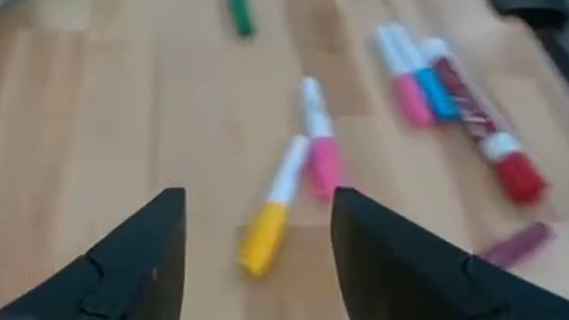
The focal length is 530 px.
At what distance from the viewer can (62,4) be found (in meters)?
0.34

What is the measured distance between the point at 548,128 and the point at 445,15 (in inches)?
4.44

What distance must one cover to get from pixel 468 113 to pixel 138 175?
0.639 ft

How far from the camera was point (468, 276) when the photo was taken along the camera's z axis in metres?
0.07

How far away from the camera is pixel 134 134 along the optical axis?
0.29m

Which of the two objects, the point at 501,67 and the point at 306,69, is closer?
the point at 306,69

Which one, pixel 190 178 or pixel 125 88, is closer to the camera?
pixel 190 178

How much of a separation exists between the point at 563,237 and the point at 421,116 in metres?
0.10

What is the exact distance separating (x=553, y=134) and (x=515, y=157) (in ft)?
0.18

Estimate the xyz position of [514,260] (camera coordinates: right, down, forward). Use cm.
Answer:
(11.0, 4.8, 27.8)

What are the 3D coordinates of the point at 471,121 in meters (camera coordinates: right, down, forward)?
(0.108, -0.023, 0.325)

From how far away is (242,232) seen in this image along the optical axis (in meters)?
0.26

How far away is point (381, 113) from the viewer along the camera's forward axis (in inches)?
12.98

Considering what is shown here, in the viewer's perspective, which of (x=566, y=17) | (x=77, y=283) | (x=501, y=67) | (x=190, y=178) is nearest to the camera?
(x=77, y=283)

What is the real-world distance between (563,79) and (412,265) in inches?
13.91

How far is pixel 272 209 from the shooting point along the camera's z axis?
10.30 inches

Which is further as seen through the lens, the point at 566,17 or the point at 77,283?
the point at 566,17

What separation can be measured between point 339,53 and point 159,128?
0.446 ft

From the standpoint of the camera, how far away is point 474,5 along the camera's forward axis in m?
0.42

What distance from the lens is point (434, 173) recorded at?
0.31 m

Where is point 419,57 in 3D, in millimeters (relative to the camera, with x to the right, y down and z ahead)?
(84, -66, 347)

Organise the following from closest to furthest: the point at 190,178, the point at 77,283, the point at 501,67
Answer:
the point at 77,283 → the point at 190,178 → the point at 501,67

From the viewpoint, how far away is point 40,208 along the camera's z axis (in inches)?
9.79
